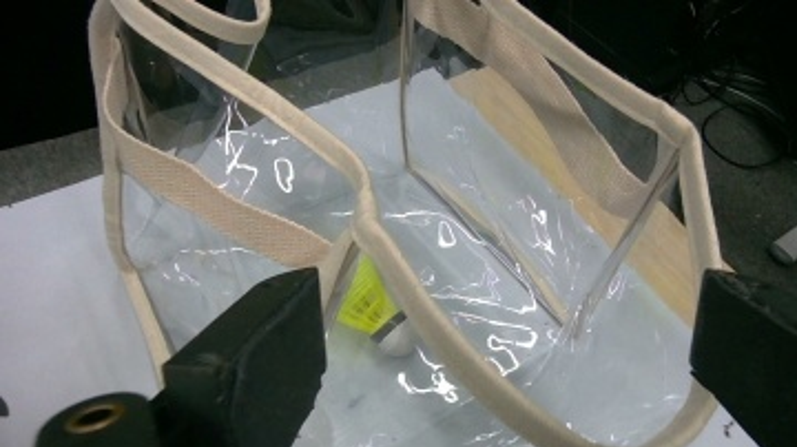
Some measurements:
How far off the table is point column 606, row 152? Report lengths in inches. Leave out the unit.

6.5

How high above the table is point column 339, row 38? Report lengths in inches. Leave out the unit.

5.1

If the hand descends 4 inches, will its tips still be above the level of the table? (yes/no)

yes

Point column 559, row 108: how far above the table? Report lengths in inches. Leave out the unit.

6.1

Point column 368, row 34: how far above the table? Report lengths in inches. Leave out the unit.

5.2

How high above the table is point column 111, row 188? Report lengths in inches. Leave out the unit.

3.1

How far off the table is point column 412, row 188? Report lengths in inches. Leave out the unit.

0.0

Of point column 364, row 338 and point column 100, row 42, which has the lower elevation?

point column 364, row 338

